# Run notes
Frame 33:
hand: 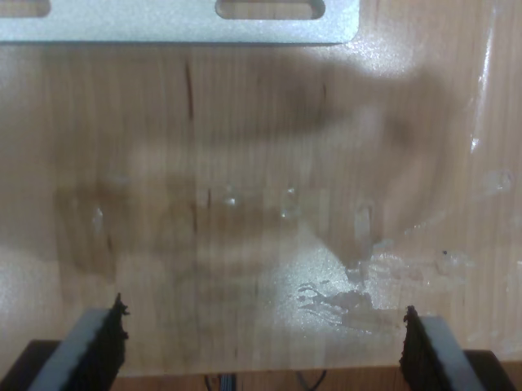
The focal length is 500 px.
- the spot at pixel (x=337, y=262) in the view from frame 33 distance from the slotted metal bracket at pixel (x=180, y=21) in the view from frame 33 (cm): 9.0
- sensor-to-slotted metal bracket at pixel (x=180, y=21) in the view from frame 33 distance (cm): 13.8
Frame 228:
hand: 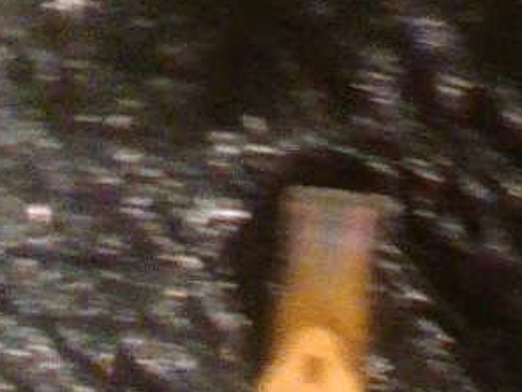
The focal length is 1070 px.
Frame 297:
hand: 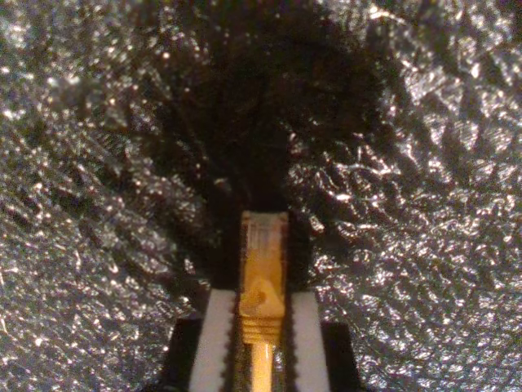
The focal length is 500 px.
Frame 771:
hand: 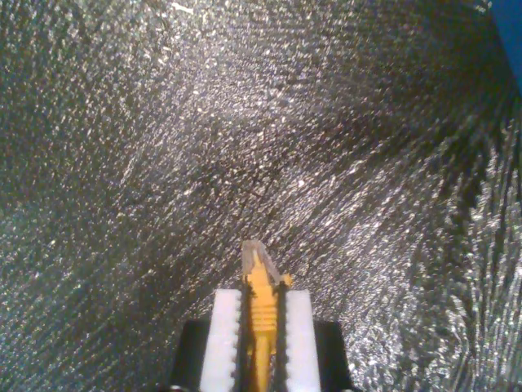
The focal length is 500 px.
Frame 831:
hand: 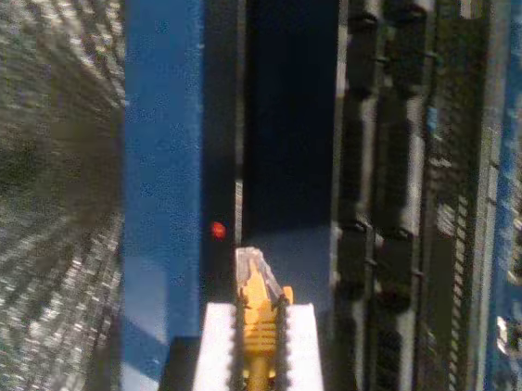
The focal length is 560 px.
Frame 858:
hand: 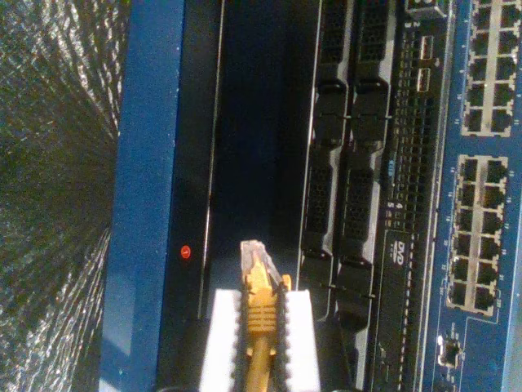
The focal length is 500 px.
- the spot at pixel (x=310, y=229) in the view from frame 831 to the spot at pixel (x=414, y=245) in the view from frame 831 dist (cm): 7.3
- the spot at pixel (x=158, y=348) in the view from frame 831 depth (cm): 38.5
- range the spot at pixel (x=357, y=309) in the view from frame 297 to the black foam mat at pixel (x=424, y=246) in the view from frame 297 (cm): 3.0
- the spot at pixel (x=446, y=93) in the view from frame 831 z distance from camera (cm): 26.8
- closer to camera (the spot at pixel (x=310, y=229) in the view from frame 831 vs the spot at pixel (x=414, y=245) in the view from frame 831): spot at pixel (x=414, y=245) in the view from frame 831
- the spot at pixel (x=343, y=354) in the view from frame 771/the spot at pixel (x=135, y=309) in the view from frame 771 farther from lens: spot at pixel (x=135, y=309) in the view from frame 771
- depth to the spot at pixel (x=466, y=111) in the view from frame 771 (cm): 31.6
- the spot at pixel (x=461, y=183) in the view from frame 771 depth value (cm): 31.2
